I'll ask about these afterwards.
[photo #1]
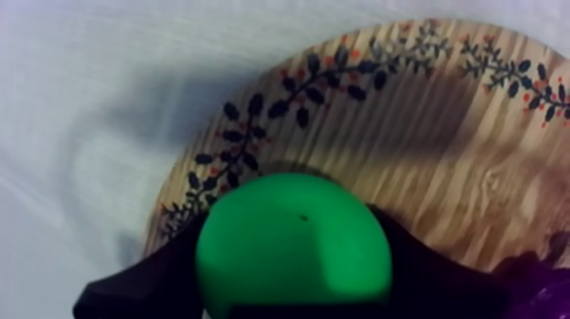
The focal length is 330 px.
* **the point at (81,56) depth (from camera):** 6.5 inches
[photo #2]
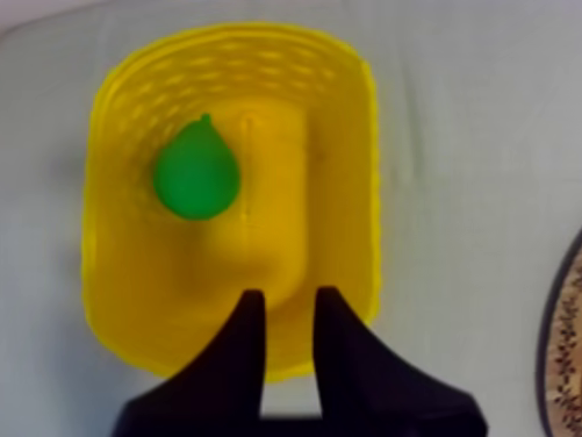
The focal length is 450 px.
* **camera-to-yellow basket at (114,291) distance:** 11.8 inches
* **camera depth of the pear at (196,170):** 12.5 inches
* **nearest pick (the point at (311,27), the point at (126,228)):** the point at (126,228)
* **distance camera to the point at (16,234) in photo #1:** 7.5 inches
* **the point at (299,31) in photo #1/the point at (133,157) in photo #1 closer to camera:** the point at (299,31) in photo #1
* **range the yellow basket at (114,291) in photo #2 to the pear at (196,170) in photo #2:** 4.1 inches
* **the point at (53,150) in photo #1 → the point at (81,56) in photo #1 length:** 2.5 inches
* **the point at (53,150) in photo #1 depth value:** 6.9 inches
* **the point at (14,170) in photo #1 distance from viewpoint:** 7.2 inches
